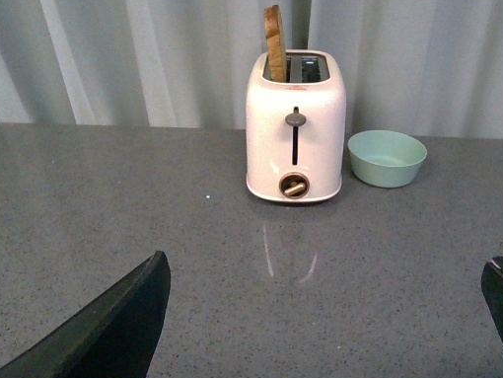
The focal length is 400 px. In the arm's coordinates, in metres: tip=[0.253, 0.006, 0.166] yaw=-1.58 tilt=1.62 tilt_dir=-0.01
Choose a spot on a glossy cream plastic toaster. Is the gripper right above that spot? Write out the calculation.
Glossy cream plastic toaster: pixel (295, 131)
Where the gripper would land: below the image
Gap right in the image ≈ 0.004 m
Gap up in the image ≈ 0.366 m
Image right, in the arm's axes = (cos(yaw), sin(yaw)) = (cos(-1.58), sin(-1.58)) = (-0.009, -1.000)
Image up, in the arm's axes = (-sin(yaw), cos(yaw)) = (1.000, -0.009)
Move = gap right × image right + gap up × image up = 0.004 × (-0.009, -1.000) + 0.366 × (1.000, -0.009) = (0.366, -0.007) m
New position = tip + move = (0.253, 0.006) + (0.366, -0.007) = (0.619, -0.001) m
Distance to move = √(0.366² + (-0.007)²) = 0.366 m
Lined up (within 0.02 m)? 0.366 ≥ 0.02, so no
